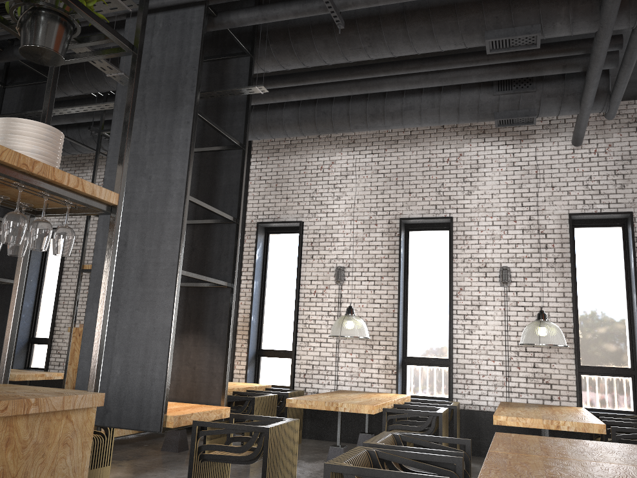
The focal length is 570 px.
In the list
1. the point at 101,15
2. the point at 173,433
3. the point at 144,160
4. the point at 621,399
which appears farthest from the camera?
the point at 621,399

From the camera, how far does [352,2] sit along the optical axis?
4838 millimetres

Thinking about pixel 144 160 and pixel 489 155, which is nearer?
pixel 144 160

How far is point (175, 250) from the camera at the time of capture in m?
4.58

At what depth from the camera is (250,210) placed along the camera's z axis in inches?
384

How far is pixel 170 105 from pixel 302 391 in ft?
15.9

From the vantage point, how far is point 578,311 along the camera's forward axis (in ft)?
26.4

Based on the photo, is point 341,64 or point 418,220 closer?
point 341,64

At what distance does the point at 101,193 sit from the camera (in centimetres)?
285

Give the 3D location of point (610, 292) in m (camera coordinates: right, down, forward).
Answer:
(4.07, 0.75, 7.96)

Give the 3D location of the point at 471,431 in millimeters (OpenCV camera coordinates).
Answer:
(2096, 2642, 7887)

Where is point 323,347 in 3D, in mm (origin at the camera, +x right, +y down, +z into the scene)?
(70, 1669, 8860)

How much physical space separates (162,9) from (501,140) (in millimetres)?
5423

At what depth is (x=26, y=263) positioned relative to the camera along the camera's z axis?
10.3 ft

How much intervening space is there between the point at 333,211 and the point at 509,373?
11.8 feet

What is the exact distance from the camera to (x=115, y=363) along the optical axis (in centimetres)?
456

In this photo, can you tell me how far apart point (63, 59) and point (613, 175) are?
7.41 metres

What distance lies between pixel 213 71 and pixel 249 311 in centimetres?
445

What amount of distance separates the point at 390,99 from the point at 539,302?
3489 millimetres

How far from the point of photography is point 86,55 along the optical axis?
326 cm

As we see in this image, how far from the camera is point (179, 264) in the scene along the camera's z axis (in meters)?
4.56

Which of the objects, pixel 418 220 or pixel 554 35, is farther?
pixel 418 220

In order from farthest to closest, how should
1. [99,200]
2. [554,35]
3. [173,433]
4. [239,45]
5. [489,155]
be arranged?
[489,155]
[173,433]
[239,45]
[554,35]
[99,200]
